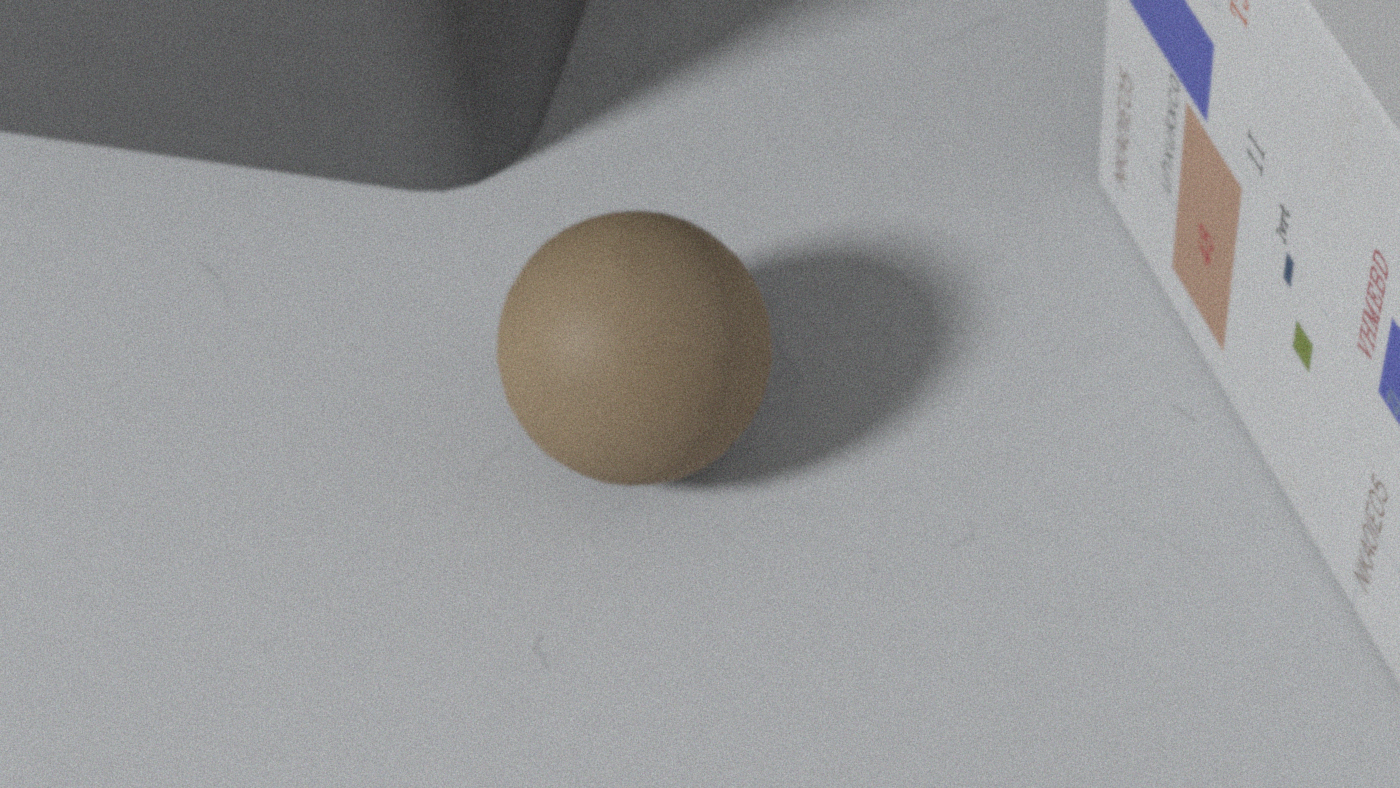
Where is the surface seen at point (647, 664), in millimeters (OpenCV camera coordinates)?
(-8, 41, 445)

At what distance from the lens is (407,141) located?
1.618ft

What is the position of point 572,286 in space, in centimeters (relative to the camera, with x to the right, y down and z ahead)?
(-1.9, -1.6, 43.6)

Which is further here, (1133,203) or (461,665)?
(1133,203)

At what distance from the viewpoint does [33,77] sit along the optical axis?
50.4 centimetres

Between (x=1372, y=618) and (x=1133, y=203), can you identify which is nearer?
(x=1372, y=618)

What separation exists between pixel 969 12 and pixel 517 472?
122 mm

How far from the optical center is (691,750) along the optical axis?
43.6 centimetres

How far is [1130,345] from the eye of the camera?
473 mm

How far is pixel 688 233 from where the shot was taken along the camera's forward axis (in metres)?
0.444

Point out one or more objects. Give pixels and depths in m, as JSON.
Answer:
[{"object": "ball", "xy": [634, 348], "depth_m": 0.432}]

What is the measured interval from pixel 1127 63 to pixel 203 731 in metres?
0.177

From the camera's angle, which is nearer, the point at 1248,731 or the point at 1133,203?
the point at 1248,731

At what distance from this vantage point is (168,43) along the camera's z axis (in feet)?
1.598

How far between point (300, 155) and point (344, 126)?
14mm

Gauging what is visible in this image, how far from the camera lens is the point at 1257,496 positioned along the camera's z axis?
0.454m

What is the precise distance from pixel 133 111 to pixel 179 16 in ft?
0.100

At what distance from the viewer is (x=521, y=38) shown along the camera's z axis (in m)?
0.490
